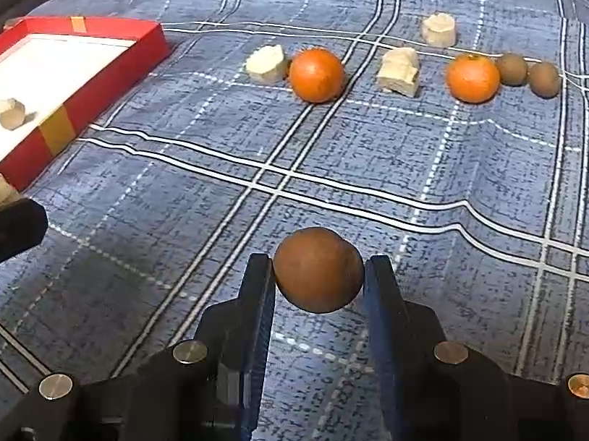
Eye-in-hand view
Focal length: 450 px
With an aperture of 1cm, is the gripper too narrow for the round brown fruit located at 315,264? yep
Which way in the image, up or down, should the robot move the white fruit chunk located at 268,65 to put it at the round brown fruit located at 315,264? down
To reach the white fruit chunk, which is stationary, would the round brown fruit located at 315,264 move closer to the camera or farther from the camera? farther
